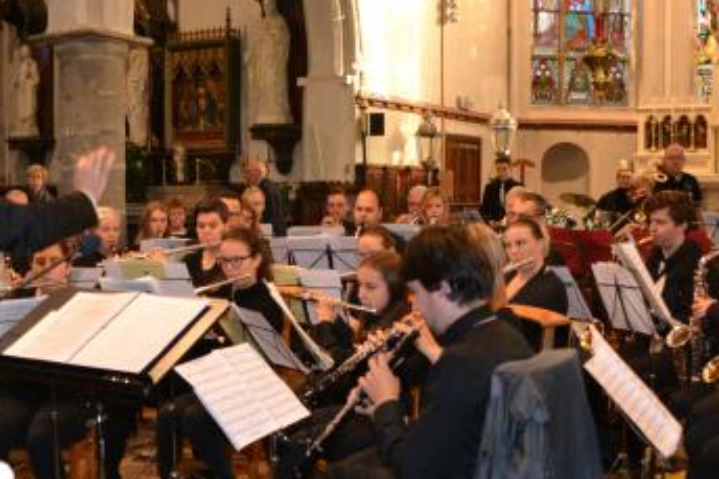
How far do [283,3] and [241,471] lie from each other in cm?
1046

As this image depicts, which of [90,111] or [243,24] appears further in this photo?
[243,24]

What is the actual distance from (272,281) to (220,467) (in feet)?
3.53

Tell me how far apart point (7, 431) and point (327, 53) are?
32.4 feet

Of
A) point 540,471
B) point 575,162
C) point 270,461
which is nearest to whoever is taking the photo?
point 540,471

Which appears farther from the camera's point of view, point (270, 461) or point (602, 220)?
point (602, 220)

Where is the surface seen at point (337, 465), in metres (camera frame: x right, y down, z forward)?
(-0.08, 0.80, 4.18)

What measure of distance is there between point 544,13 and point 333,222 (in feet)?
38.1

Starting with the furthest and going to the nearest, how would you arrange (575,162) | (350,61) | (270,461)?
1. (575,162)
2. (350,61)
3. (270,461)

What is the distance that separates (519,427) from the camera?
2.98 m

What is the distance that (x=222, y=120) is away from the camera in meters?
16.2

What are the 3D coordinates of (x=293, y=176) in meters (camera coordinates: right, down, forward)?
(-0.86, -0.82, 15.47)

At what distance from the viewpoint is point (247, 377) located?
4.09 meters

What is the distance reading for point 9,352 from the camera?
13.9 ft

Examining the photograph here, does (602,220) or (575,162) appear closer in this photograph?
(602,220)

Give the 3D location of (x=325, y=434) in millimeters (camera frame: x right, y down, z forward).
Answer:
(-123, 690, 4182)

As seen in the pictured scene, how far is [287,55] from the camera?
1562 centimetres

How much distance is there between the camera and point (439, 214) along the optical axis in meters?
9.26

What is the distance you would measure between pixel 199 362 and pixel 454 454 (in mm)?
1134

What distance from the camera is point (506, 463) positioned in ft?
9.81

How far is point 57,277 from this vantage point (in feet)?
20.5

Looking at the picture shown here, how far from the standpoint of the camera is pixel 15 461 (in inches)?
222

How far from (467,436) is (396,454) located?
0.22 metres
